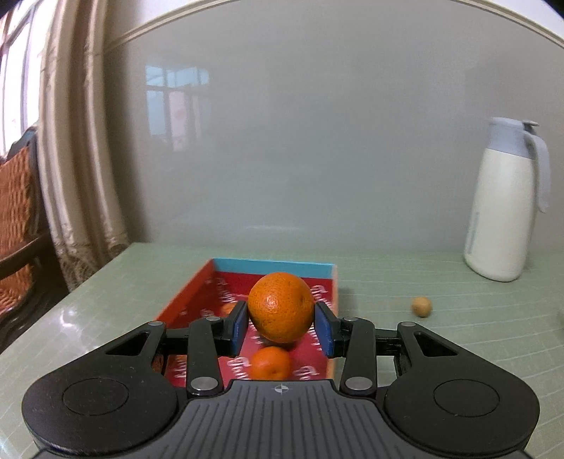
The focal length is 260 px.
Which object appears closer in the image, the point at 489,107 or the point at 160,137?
the point at 489,107

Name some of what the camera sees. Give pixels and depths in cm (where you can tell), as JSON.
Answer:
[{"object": "curtain", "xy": [78, 159], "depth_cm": 45.7}, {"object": "orange mandarin", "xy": [281, 306], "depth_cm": 12.3}, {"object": "chair", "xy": [18, 212]}, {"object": "grey lid", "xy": [506, 136]}, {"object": "red box", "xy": [183, 295], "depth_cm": 27.6}, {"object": "smaller mandarin", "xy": [270, 363], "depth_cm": 20.9}]

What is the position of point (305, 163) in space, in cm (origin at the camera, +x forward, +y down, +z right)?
(46.2, -14.5, 4.2)

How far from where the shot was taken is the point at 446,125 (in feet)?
1.215

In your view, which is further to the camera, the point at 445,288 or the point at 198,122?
the point at 198,122

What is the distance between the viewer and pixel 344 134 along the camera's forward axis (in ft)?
1.395

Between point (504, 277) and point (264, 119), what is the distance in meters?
0.506

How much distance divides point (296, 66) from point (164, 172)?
1.165ft

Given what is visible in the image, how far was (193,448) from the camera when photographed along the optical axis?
1.48 inches

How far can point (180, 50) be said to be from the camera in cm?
41.3

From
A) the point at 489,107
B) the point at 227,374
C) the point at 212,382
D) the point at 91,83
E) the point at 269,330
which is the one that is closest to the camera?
the point at 212,382

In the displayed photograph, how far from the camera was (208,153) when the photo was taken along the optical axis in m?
0.494

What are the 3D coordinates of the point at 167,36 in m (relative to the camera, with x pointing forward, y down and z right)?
(0.402, -0.451, -0.250)

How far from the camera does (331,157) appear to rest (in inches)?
17.60

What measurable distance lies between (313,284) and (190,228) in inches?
14.01

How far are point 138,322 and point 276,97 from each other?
1.405 ft

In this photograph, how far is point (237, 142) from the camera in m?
0.474

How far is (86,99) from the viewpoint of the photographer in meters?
0.410
